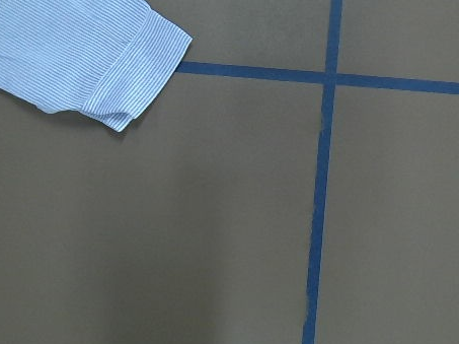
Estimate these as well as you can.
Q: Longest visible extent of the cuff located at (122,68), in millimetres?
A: approximately 103 millimetres
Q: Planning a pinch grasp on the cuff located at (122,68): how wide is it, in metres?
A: approximately 0.044 metres
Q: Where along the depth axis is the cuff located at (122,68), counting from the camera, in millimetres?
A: approximately 394 millimetres
